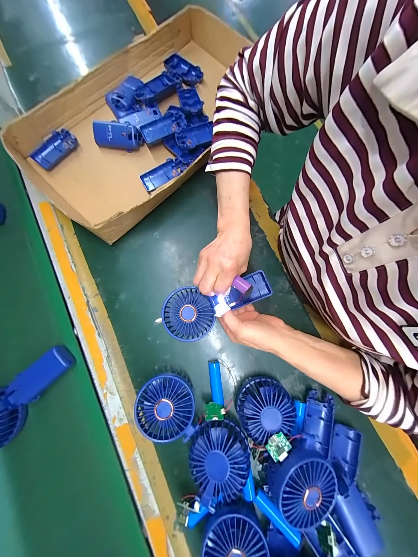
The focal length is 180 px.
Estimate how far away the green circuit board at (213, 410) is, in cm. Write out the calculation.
Opposite edges: (204, 411), (226, 411)
True size ≈ 3.3 cm
Size in pixels = 226 - 204 = 22 px
Depth = focal length * true size / size in pixels = 180 * 3.3 / 22 = 27.0 cm
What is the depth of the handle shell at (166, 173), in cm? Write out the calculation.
Opposite edges: (145, 188), (186, 164)
True size ≈ 10.0 cm
Size in pixels = sqrt((186 - 145)^2 + (188 - 164)^2) = 48 px
Depth = focal length * true size / size in pixels = 180 * 10.0 / 48 = 37.5 cm
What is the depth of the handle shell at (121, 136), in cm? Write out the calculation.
Opposite edges: (93, 132), (143, 140)
True size ≈ 10.7 cm
Size in pixels = sqrt((143 - 93)^2 + (140 - 132)^2) = 51 px
Depth = focal length * true size / size in pixels = 180 * 10.7 / 51 = 37.8 cm
